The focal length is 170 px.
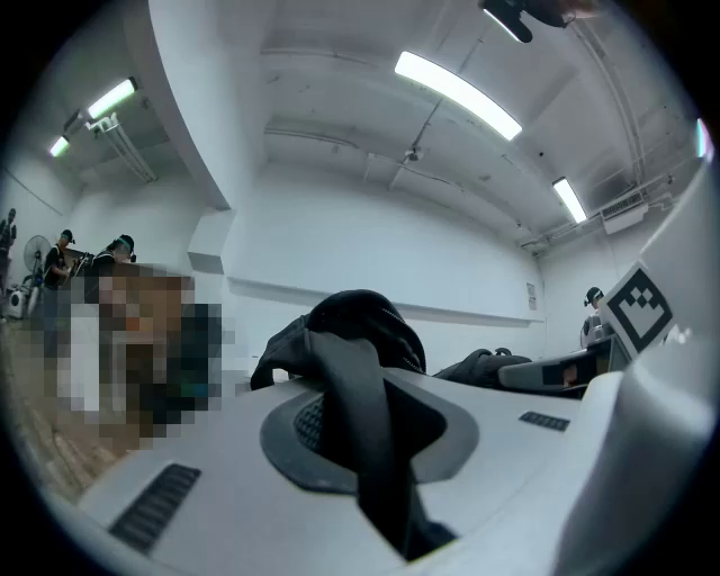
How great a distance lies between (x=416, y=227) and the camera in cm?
200.8

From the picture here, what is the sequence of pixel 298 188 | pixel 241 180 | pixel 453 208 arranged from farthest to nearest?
pixel 453 208
pixel 298 188
pixel 241 180

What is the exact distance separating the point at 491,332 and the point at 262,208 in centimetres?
346.3

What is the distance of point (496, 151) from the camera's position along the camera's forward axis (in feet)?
4.395

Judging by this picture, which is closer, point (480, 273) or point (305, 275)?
point (305, 275)

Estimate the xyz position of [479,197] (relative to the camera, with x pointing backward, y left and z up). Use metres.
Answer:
(-1.883, -1.633, 1.229)

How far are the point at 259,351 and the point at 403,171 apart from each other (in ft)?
8.459

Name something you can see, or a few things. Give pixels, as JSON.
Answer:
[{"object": "black strap", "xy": [358, 388]}]

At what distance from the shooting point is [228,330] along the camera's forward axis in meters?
1.429

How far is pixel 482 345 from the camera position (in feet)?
6.825

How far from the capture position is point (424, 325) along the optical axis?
192.1 cm

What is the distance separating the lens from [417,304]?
5.902 ft

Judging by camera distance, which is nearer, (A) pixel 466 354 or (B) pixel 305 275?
(B) pixel 305 275

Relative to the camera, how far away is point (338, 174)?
1902mm

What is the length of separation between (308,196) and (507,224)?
3111 mm

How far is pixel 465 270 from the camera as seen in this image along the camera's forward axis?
2074mm

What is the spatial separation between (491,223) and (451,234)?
99.7 cm

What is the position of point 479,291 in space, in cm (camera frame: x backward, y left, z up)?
(-207.2, -165.5, -6.8)
